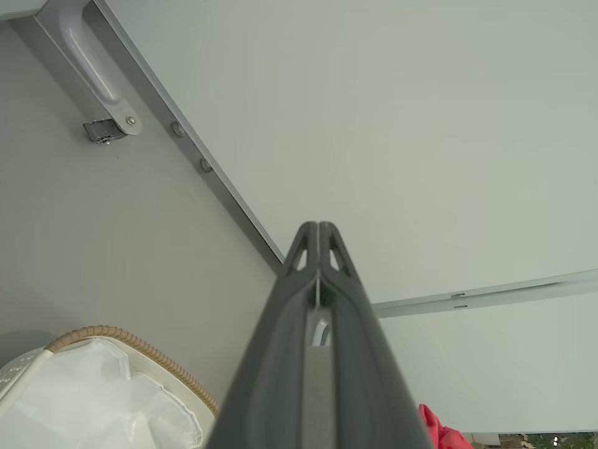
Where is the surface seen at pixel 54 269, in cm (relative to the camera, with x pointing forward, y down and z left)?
(43.3, 6.3, 34.6)

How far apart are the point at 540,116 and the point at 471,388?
3.414ft

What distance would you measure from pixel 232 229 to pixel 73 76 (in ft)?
1.456

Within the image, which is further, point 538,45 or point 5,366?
point 538,45

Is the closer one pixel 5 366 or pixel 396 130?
pixel 5 366

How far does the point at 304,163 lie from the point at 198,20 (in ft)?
1.019

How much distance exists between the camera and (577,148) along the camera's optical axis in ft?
1.620

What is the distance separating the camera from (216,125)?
61.3 centimetres

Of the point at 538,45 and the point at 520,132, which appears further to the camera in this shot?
the point at 520,132

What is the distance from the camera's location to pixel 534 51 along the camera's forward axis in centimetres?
41.7

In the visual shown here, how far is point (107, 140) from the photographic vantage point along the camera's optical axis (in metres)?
0.515

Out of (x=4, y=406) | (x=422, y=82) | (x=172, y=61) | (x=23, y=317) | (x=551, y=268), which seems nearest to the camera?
(x=4, y=406)

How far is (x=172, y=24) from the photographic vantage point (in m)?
0.501

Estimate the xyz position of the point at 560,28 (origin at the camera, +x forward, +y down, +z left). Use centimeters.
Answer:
(39.2, -27.9, -37.3)

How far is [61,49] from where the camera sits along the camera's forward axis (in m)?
0.424

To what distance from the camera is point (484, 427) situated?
1.262 meters

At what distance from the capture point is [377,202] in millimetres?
660

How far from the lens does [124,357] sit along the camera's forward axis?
0.372 m

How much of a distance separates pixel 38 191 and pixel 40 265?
107 millimetres

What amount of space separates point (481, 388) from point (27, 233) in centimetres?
137.8

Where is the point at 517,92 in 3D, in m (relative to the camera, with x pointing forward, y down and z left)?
(0.460, -0.212, -0.352)

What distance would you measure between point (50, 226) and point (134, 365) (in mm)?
237

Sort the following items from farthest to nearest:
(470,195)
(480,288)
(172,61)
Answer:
(480,288), (470,195), (172,61)
